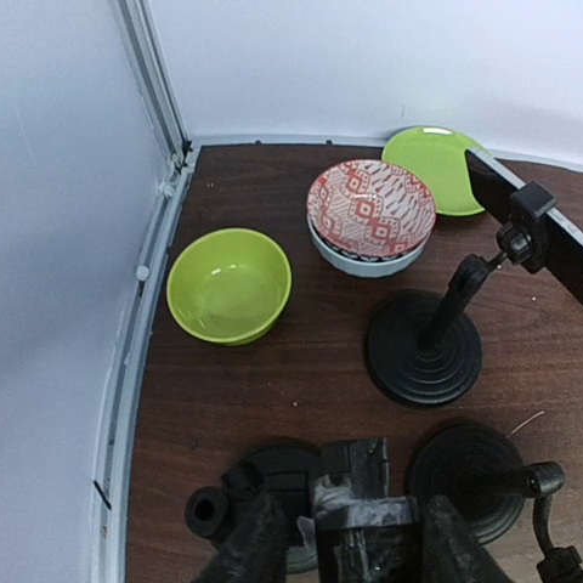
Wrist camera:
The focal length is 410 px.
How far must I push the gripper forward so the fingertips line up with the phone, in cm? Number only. 17.5
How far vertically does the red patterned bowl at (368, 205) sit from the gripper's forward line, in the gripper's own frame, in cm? 0.9 up
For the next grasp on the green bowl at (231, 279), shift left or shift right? left
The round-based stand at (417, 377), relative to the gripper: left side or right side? right
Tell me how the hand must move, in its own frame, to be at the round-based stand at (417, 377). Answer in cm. 5.7 right / 11.8 down / 23.5 forward
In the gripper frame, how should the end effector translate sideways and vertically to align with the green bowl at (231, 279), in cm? 11.9 left / 5.2 down
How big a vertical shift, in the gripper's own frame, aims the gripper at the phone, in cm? 1.1 up
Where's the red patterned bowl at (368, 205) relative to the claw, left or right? right
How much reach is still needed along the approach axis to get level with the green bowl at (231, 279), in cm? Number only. 30.1
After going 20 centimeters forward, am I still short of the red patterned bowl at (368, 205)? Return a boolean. True
